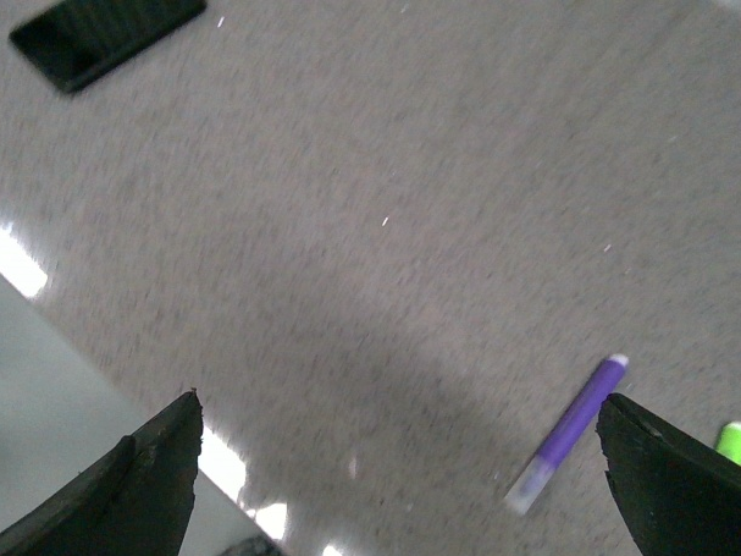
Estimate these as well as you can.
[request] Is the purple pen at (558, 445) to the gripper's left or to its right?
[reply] right
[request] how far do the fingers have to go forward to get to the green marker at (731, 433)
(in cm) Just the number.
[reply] 16.8
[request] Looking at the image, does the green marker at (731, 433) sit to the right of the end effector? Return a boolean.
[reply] True
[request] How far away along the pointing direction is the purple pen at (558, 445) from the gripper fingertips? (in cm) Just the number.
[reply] 14.6
